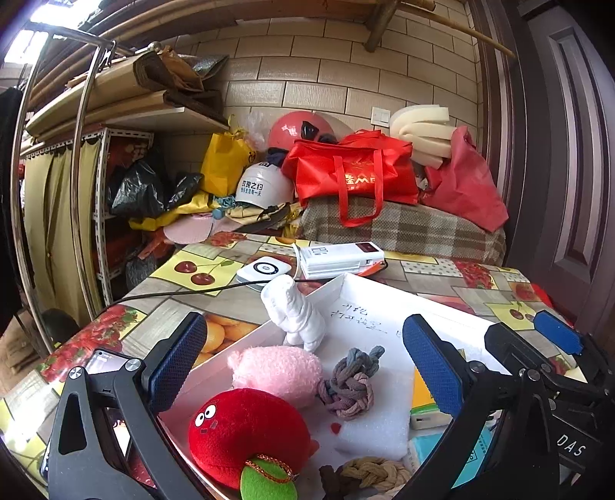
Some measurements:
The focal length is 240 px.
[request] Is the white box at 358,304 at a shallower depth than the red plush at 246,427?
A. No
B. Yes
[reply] A
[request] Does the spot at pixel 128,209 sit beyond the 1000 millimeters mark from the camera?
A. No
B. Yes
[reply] A
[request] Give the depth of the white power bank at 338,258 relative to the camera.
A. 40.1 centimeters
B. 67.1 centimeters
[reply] A
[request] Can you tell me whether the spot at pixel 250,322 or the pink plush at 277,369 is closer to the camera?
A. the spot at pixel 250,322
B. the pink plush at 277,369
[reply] B
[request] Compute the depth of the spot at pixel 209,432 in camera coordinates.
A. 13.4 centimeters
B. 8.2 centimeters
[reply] B
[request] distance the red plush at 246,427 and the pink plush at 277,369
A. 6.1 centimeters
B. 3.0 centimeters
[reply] A
